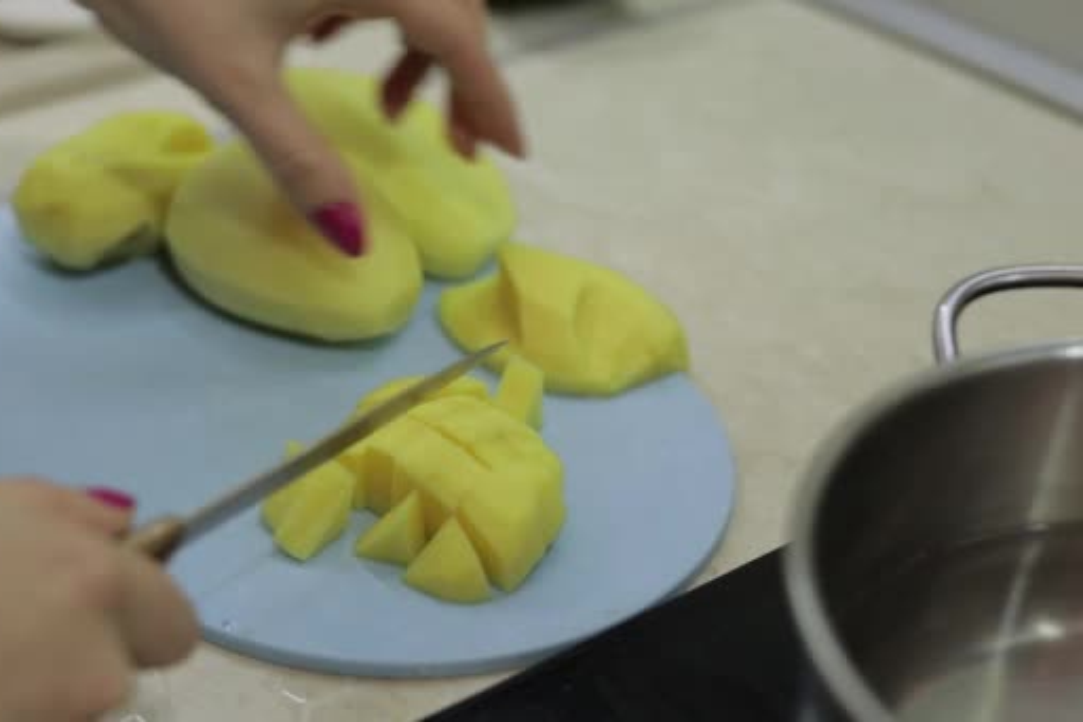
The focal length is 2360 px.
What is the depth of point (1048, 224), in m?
0.902
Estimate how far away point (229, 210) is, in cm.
78.6
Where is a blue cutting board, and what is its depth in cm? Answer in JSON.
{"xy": [235, 425], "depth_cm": 75.7}
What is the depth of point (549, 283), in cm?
77.7
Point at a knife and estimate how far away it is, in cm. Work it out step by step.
Location: (290, 469)
Endpoints: (134, 549), (505, 343)
Apparent size = √((505 - 134)² + (549 - 343)²) = 424 px
Actual size ≈ 10.9 cm
Distance = focal length · actual size / apparent size = 2360 · 10.9 / 424 = 60.7 cm
